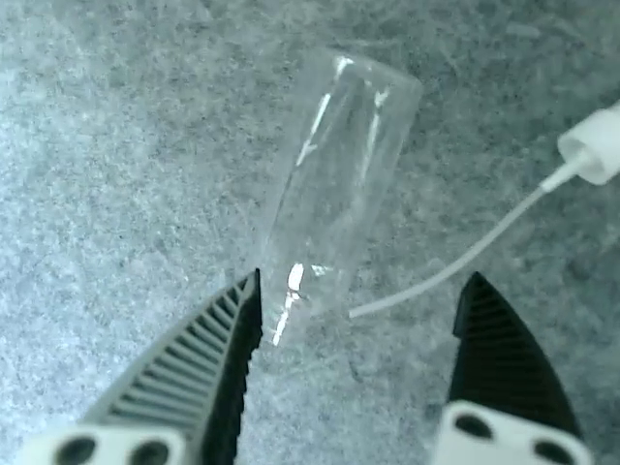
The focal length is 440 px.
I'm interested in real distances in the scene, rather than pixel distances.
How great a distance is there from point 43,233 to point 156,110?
8.4 cm

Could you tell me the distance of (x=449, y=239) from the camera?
19.6 cm

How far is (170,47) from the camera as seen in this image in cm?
19.4

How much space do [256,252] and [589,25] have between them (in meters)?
0.17

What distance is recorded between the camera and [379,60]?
7.36 inches

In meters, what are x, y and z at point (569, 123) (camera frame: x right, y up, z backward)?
(0.110, 0.047, -0.184)

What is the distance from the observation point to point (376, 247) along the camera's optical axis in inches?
7.88

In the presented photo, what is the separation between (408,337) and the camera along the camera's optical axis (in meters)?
0.21

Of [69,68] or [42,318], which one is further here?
[42,318]

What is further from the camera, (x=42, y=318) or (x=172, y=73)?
(x=42, y=318)

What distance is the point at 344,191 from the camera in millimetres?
197

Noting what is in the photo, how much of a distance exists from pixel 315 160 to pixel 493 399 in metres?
0.14

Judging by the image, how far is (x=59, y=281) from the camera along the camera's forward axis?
0.22 metres

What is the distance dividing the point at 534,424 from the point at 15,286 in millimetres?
238

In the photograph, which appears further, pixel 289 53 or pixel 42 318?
pixel 42 318

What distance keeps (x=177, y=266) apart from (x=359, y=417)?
0.383ft

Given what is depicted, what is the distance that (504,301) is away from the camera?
10.9cm

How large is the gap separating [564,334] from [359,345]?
0.09m

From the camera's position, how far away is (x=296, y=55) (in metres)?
0.19

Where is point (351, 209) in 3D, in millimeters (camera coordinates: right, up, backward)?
(20, 11, -199)

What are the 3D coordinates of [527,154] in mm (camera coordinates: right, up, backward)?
(94, 34, -188)
